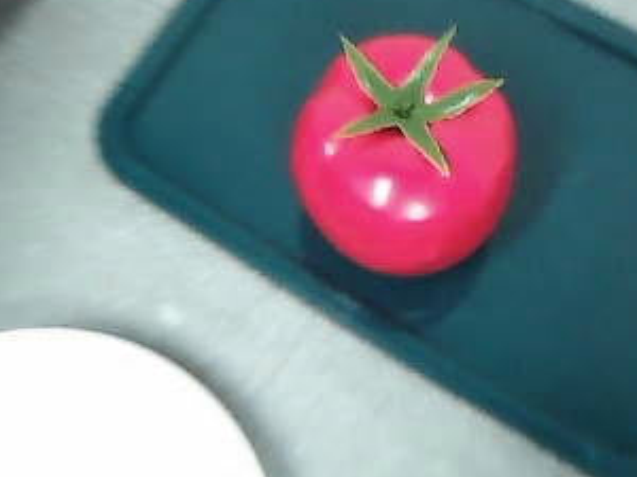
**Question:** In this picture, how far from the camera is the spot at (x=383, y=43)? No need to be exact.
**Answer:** 343 millimetres

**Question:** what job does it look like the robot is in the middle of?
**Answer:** it seems to be lining up over a tomato on a tray or board, maybe to pick it up.

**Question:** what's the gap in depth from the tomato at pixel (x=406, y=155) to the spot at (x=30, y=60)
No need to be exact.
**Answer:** 98 millimetres

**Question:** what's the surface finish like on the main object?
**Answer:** smooth and glossy with bright highlights

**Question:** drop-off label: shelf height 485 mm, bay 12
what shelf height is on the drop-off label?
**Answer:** 485 mm

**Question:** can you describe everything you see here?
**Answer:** a shiny pinkish-red tomato with a green star-shaped stem sits on a dark teal tray or board. the board is on a pale grey surface, and part of a round white object shows in the bottom left corner.

